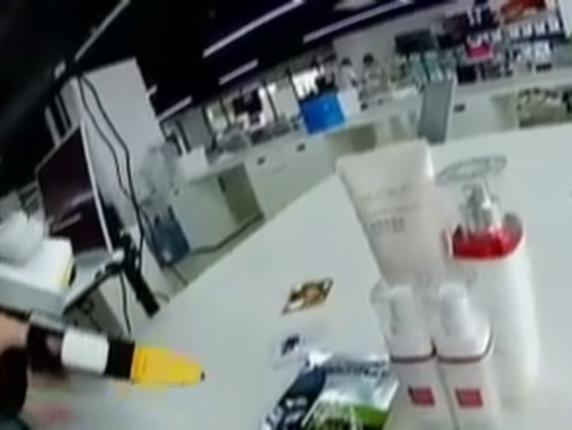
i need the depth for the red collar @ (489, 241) 203 millimetres
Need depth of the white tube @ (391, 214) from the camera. 240 millimetres
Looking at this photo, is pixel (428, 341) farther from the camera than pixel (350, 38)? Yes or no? no
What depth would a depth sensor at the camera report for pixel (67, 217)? 771 millimetres
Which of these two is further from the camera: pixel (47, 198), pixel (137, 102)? pixel (137, 102)
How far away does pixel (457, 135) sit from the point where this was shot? 2161 millimetres
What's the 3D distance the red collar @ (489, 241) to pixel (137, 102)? 5066 millimetres
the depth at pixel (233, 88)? 5894 millimetres
